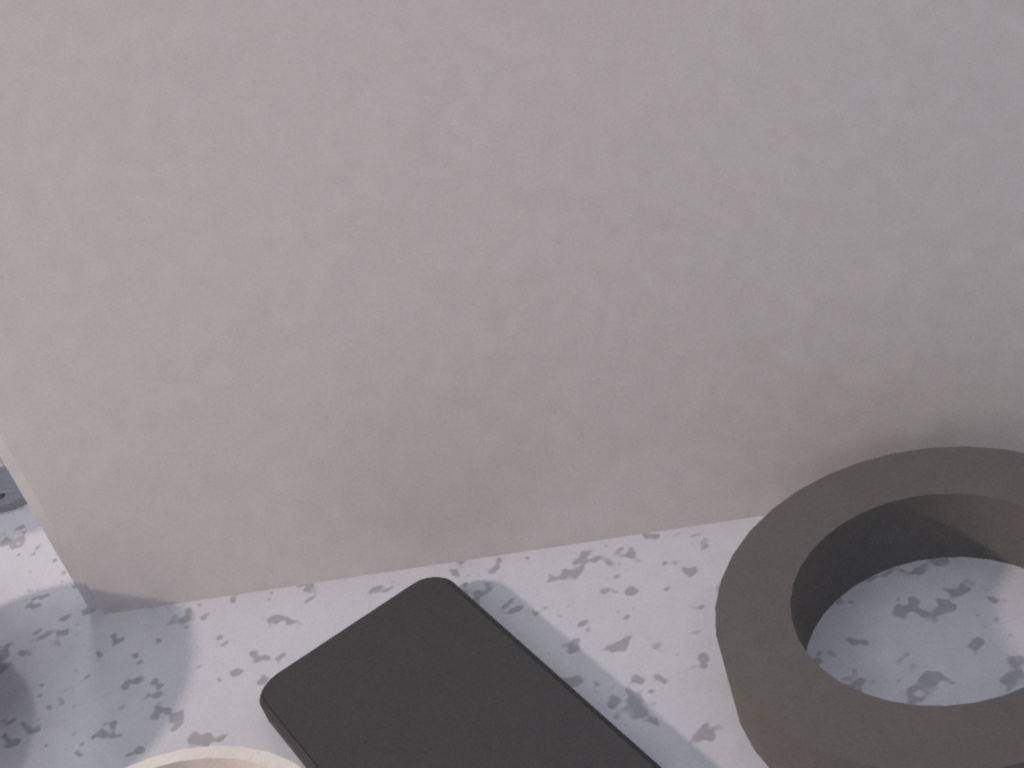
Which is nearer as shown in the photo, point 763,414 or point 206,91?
point 206,91

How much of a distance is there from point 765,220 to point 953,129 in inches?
2.09

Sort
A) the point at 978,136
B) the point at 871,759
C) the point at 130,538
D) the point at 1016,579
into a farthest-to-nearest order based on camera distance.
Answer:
the point at 130,538, the point at 1016,579, the point at 978,136, the point at 871,759

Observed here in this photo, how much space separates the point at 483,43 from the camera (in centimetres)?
38.7

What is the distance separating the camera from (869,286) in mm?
420

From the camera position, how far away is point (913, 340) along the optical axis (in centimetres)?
42.9

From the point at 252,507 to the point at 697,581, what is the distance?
0.464ft

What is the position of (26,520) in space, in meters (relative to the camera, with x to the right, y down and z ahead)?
(-0.182, 0.051, 0.578)

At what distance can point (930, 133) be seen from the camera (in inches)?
15.43

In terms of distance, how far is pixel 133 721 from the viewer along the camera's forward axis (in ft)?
1.551

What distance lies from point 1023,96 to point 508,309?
0.147 m

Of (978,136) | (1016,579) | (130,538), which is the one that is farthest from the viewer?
(130,538)

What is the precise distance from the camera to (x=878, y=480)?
434 millimetres

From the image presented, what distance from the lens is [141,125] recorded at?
0.408 meters

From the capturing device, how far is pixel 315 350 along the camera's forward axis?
447 millimetres

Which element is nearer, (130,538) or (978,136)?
(978,136)

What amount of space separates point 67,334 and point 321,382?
0.247 feet

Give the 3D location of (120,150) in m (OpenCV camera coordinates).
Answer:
(-0.105, -0.063, 0.413)

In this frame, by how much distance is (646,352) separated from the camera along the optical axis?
17.28 inches

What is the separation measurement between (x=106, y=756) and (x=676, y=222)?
9.18 inches

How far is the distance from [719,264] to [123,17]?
16.9cm

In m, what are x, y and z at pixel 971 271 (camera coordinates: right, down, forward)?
(0.124, -0.030, 0.415)
